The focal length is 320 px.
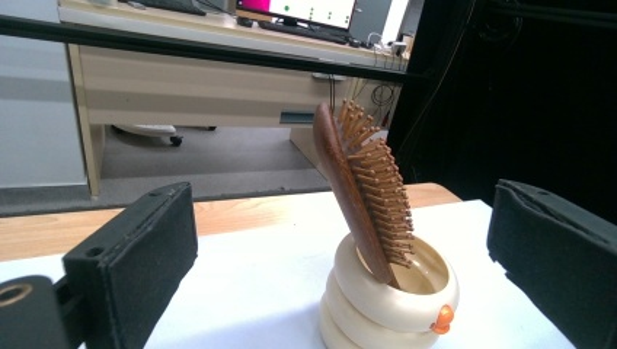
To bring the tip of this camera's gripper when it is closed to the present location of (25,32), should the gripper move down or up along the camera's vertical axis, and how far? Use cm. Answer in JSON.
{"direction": "up", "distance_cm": 34.4}

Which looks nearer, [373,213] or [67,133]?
[373,213]

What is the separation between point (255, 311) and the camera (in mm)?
299

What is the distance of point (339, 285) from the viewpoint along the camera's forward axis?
0.251 m

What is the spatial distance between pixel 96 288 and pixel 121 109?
1.391m

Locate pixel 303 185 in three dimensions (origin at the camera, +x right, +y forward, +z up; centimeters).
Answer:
(-3.3, 174.4, -5.9)

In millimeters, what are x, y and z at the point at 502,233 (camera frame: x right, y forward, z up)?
(54, 88, -16)

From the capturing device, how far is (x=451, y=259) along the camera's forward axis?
0.434 metres

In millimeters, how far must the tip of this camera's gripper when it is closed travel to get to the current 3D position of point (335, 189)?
70

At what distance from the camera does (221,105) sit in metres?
1.384

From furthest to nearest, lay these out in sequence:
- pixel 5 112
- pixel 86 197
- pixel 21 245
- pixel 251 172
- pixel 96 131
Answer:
pixel 251 172
pixel 96 131
pixel 86 197
pixel 5 112
pixel 21 245

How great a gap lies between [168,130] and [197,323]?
67.07 inches

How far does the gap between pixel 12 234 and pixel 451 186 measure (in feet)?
5.332

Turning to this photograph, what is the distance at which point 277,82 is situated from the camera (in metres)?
1.420

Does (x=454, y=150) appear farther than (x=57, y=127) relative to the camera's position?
Yes

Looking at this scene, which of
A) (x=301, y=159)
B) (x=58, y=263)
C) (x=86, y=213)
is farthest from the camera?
(x=301, y=159)

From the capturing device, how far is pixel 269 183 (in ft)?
5.533

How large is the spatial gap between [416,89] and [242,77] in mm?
762

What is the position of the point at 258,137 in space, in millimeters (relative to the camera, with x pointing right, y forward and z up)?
(-349, 2163, 256)

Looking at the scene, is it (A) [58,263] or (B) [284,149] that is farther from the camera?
(B) [284,149]

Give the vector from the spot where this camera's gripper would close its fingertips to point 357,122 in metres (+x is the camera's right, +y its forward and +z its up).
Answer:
(0.019, 0.075, 0.038)

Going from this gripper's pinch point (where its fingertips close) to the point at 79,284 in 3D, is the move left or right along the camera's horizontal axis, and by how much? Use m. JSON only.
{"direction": "left", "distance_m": 0.051}

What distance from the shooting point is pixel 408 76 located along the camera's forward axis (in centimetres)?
129.9

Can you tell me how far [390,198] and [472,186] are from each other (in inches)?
58.20

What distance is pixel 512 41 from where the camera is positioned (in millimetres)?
1260

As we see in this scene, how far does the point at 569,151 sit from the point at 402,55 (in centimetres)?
86.6

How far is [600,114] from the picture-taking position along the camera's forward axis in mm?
1027
